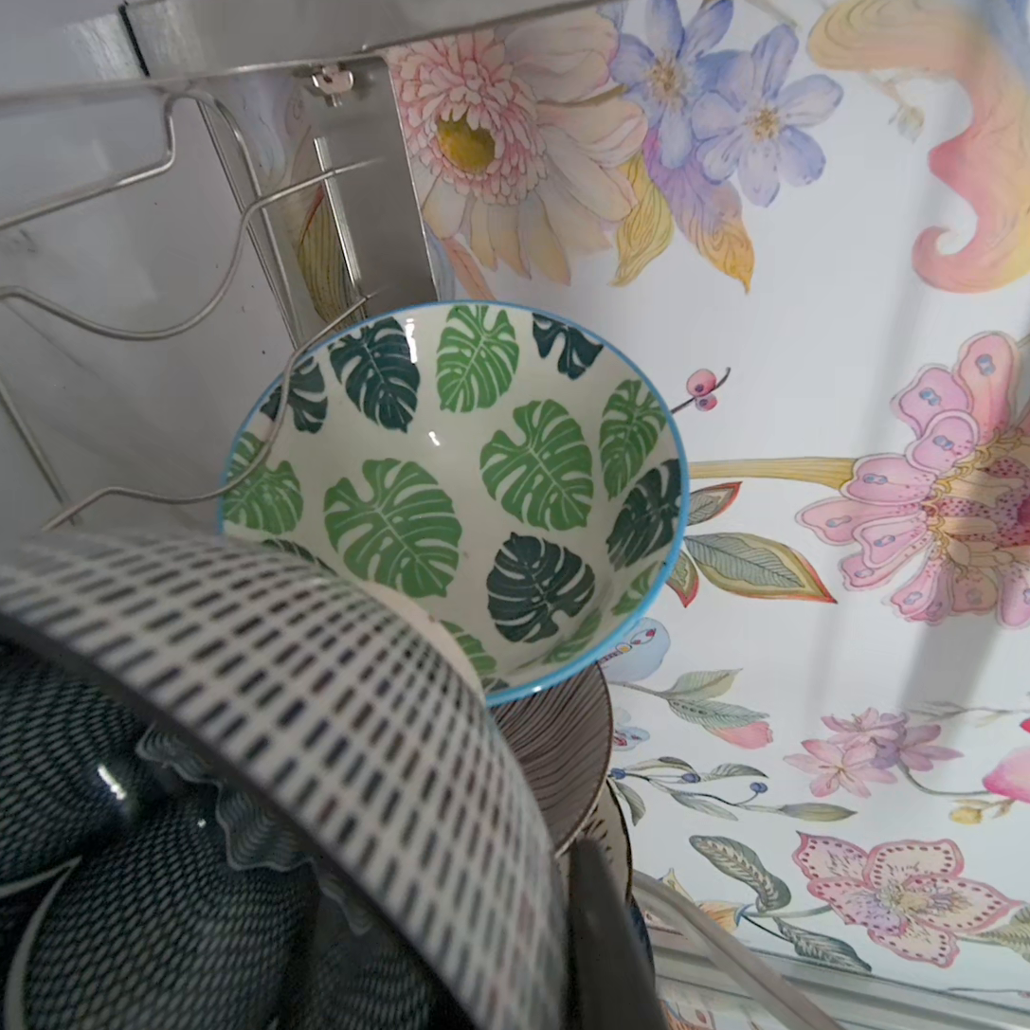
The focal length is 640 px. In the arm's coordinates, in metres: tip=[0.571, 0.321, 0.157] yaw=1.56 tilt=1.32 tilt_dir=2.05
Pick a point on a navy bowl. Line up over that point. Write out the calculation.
Navy bowl: at (95, 809)
Going straight down, the gripper lands at: (98, 806)
Error right in the image ≈ 0.000 m
Error up in the image ≈ 0.000 m
Image right, in the arm's axes = (cos(yaw), sin(yaw)) = (cos(1.56), sin(1.56)) = (0.011, 1.000)
Image up, in the arm's axes = (-sin(yaw), cos(yaw)) = (-1.000, 0.011)
Move = error right × image right + error up × image up = 0.000 × (0.011, 1.000) + 0.000 × (-1.000, 0.011) = (0.000, 0.000) m
Target = tip + move = (0.571, 0.321) + (0.000, 0.000) = (0.571, 0.321) m
Distance to move = √(0.000² + 0.000²) = 0.000 m
Lined up before moving (within 0.02 m)? 0.000 < 0.02, so yes
